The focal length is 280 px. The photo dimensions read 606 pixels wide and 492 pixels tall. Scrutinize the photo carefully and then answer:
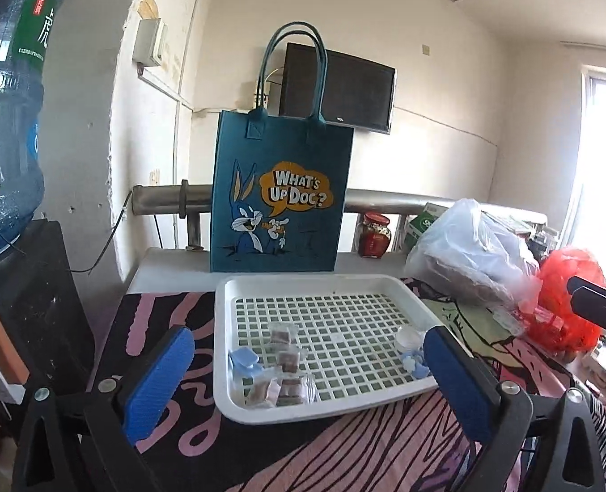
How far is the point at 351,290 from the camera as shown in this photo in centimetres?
46.7

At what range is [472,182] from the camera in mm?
2095

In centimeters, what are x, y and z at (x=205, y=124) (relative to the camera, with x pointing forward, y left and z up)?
(137.8, 55.5, 68.7)

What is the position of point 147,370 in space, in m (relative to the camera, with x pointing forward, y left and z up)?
(0.074, 0.051, -0.041)

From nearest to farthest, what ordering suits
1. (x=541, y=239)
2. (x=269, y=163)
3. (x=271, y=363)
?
(x=271, y=363), (x=269, y=163), (x=541, y=239)

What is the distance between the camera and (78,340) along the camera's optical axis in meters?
0.322

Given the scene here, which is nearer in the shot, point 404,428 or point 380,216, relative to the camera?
point 404,428

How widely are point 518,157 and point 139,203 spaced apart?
8.948 feet

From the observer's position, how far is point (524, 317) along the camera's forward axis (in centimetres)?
39.2

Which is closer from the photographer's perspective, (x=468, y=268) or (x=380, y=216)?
(x=468, y=268)

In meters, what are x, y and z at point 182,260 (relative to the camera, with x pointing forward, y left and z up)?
(0.514, 0.241, -0.029)

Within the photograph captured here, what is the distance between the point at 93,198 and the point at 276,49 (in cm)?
142.5

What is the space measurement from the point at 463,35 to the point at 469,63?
10.75 inches

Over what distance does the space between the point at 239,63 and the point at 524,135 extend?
2.364m

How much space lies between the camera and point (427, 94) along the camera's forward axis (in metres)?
1.663

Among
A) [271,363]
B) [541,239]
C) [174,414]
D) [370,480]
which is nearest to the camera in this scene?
[370,480]

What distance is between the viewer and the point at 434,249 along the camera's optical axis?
1.797 ft

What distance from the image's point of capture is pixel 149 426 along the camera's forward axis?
6.4 centimetres

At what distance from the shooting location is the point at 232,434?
0.697ft

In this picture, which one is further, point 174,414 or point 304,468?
point 174,414

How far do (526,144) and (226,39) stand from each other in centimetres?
247.3

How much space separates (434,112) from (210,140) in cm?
160.9

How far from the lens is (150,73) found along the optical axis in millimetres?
432
